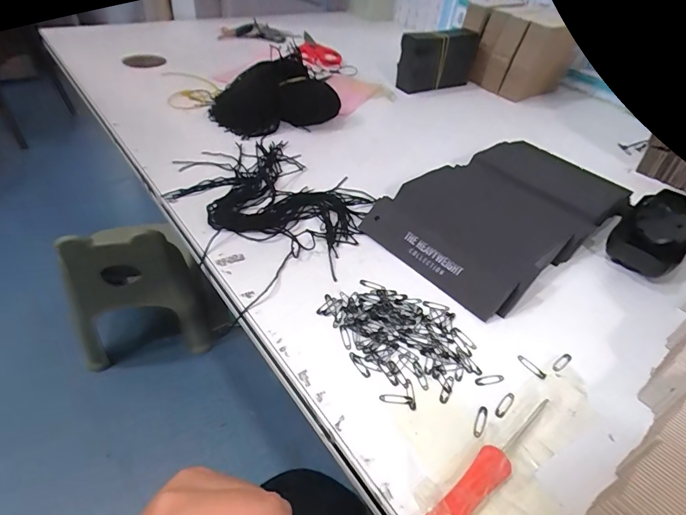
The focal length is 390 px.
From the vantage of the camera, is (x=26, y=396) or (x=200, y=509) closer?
(x=200, y=509)

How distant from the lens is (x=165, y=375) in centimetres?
105.6

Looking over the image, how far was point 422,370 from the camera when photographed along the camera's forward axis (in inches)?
9.45

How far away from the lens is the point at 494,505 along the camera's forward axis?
0.19 m

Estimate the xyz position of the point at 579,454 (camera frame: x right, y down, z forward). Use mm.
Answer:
(128, 106, 212)

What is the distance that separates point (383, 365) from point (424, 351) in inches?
1.16

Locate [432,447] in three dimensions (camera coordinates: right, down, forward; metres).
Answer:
(0.047, 0.100, 0.208)

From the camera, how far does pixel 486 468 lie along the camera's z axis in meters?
0.20

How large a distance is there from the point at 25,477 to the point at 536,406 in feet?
4.18

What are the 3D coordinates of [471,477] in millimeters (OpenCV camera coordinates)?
(63, 108, 192)

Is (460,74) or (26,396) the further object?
(26,396)

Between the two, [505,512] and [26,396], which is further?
[26,396]

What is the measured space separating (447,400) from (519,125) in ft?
1.55

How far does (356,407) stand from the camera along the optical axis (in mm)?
220

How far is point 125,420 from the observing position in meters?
1.05

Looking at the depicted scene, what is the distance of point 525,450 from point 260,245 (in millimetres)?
219

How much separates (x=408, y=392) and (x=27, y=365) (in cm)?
112.0

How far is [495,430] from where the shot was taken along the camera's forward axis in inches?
8.53

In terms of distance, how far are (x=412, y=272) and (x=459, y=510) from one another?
0.16 meters

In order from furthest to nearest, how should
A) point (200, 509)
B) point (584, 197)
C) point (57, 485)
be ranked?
point (57, 485) > point (584, 197) > point (200, 509)

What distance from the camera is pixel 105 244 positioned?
781 mm

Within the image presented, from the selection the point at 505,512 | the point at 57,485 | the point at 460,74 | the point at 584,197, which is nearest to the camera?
the point at 505,512

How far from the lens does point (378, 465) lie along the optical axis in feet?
0.65
